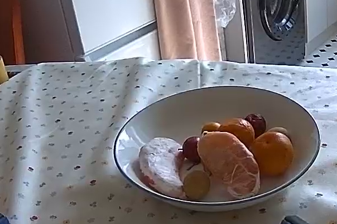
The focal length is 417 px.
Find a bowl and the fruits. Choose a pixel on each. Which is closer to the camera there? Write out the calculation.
Bowl: at (298, 116), depth ≈ 42.3 cm
Fruits: at (220, 160), depth ≈ 38.0 cm
Comparison: 38.0 < 42.3
Closer: fruits
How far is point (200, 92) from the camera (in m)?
0.496
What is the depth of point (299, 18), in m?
2.124
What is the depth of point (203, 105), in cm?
49.0
